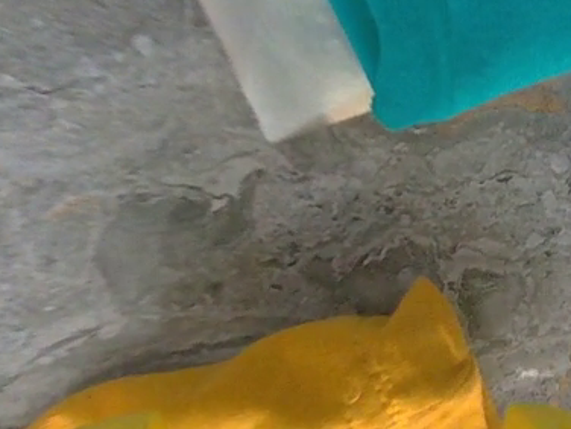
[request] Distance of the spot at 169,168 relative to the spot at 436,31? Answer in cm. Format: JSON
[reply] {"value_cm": 5.5}
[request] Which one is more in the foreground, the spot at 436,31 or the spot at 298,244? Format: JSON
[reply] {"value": "spot at 436,31"}
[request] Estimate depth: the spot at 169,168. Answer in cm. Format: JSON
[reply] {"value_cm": 10.6}
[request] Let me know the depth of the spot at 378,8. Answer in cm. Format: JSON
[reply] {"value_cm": 6.8}
